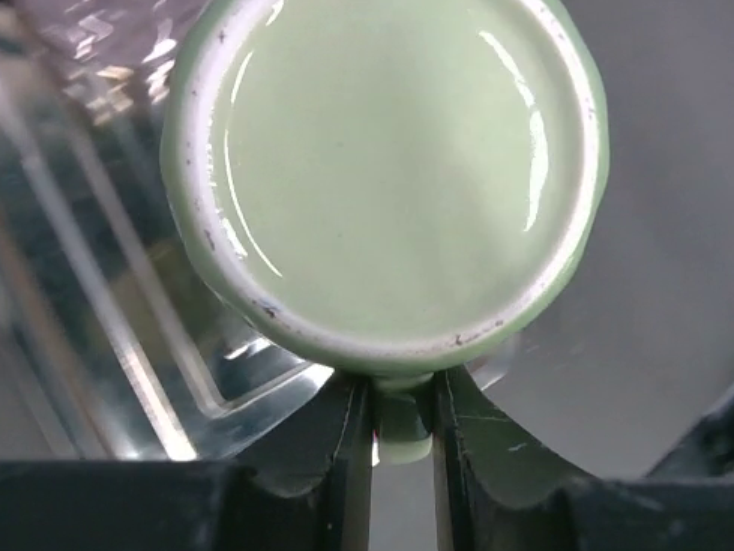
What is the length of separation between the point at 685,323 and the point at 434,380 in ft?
1.490

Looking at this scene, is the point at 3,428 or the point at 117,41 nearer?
the point at 3,428

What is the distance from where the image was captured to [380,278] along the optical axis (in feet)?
0.324

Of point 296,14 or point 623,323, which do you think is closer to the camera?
point 296,14

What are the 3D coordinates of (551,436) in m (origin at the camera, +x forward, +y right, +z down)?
(0.401, 0.129, 0.112)

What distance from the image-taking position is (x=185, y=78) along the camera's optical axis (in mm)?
90

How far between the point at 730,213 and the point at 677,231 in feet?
0.299

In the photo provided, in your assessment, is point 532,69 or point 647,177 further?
point 647,177

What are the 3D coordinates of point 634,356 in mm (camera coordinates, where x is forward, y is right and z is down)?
(452, 213, 64)

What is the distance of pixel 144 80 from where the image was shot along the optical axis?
31.3cm

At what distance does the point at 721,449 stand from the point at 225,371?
1.376 ft

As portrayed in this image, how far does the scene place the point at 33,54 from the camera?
291 millimetres

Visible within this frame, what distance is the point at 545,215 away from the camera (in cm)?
9.9

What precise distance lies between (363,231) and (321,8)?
3.5cm

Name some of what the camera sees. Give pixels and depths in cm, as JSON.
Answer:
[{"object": "mug", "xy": [385, 150], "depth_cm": 9.5}, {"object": "handle", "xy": [401, 443], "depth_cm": 12.5}]

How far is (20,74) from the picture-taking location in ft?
0.942

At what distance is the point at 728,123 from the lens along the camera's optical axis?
57.2 cm

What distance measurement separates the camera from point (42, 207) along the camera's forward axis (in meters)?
0.281
